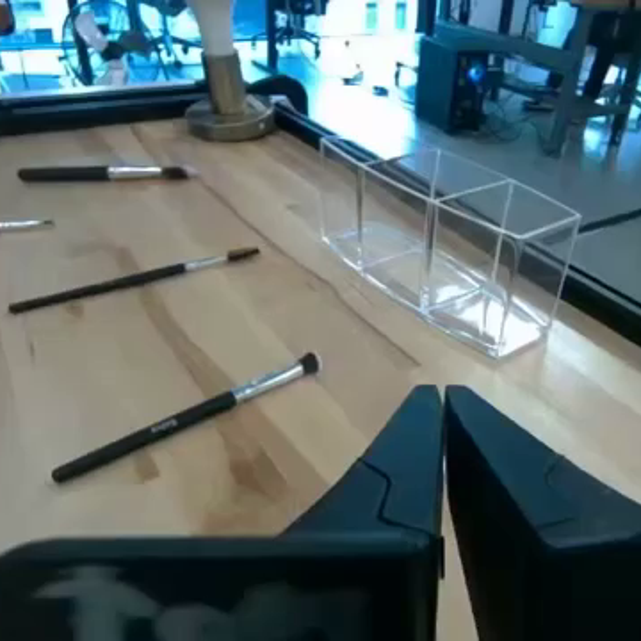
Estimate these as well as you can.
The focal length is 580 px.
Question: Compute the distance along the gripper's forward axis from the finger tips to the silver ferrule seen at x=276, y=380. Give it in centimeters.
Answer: 17.9 cm

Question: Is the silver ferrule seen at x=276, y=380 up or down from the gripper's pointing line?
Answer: down

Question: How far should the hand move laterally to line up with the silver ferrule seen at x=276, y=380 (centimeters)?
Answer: left by 7.5 cm

